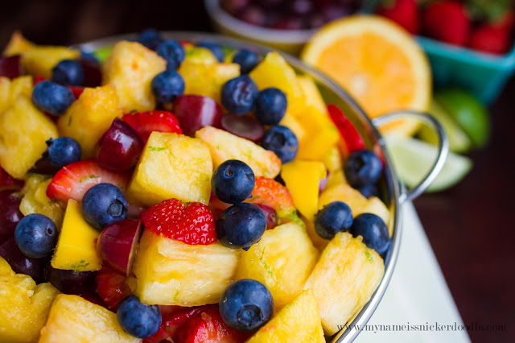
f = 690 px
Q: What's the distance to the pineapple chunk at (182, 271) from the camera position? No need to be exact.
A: The depth is 9 inches.
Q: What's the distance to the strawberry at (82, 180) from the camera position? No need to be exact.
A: The depth is 10 inches.
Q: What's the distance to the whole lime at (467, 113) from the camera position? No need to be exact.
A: The depth is 16 inches.
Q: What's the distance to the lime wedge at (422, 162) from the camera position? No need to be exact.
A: The depth is 14 inches.
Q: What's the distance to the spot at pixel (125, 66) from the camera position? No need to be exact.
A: The depth is 11 inches.
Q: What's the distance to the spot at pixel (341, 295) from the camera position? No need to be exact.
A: The depth is 10 inches.
